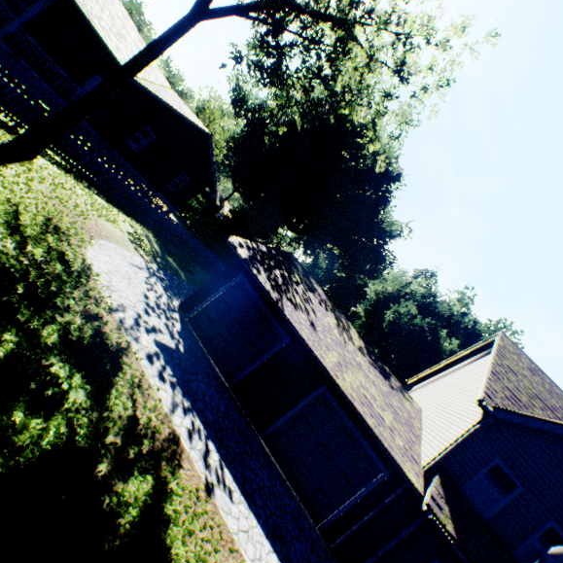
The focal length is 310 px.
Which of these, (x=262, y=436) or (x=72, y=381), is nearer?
(x=72, y=381)

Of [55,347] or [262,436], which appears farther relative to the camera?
[262,436]

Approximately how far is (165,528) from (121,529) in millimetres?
861

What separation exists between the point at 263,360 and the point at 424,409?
8.71m

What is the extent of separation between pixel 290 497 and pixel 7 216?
36.7 feet

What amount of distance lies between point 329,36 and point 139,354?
59.6ft

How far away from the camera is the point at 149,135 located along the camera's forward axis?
2879 cm

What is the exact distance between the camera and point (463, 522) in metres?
9.45

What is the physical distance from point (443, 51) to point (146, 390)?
635 inches

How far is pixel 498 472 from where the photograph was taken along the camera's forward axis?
18166 millimetres

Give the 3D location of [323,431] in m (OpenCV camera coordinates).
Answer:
(1.50, 5.33, 11.31)

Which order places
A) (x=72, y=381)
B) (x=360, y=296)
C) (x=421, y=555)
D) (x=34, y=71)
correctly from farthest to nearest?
(x=360, y=296) > (x=34, y=71) > (x=421, y=555) > (x=72, y=381)

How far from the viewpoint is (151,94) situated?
666 inches

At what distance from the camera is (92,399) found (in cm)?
566

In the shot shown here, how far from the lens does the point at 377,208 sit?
130ft

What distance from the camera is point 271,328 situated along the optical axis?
41.0ft

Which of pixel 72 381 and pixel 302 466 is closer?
pixel 72 381

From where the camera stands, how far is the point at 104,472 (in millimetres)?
4897

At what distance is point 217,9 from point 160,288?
1031cm

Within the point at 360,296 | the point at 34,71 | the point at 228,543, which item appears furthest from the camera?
the point at 360,296

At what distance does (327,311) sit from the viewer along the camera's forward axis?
15292 millimetres

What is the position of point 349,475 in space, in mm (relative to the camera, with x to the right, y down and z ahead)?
(2323, 6605, 10855)

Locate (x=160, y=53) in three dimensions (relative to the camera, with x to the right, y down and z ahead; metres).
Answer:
(-4.03, -7.62, 10.12)
